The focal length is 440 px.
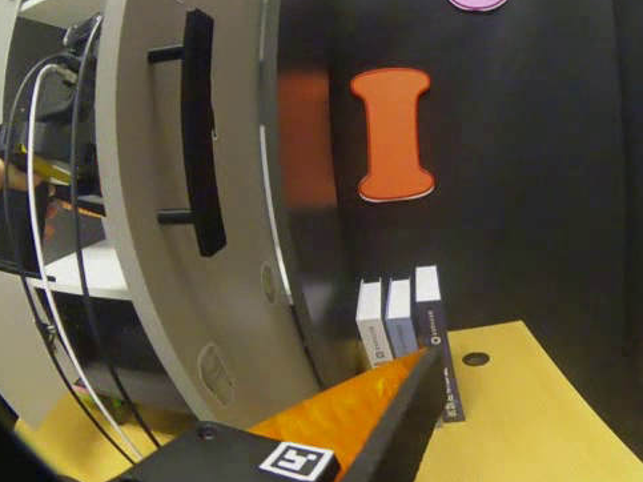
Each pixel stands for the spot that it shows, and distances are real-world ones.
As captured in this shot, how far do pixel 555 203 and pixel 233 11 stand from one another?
0.87 metres

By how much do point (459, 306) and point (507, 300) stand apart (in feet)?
0.40

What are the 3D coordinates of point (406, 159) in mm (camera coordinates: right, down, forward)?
(190, -208, 921)

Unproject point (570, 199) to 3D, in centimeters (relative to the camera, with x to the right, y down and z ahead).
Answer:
(59.2, -10.5, 88.2)

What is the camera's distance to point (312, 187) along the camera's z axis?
23.38 inches

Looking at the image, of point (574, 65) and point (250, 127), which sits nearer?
point (250, 127)

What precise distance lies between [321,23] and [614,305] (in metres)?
1.05

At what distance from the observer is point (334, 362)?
22.04 inches

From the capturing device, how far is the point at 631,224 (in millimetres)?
875

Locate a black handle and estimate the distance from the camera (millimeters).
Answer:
[196, 135], 225 millimeters

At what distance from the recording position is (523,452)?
1.744ft

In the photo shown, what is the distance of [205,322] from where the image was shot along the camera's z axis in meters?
0.29

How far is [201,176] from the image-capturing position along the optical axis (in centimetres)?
23.4

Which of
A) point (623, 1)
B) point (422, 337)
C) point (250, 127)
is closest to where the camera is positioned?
point (250, 127)

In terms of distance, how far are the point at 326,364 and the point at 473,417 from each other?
323 mm

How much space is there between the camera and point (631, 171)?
2.759 feet

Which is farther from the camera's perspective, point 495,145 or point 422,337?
point 495,145

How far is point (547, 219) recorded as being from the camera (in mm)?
906
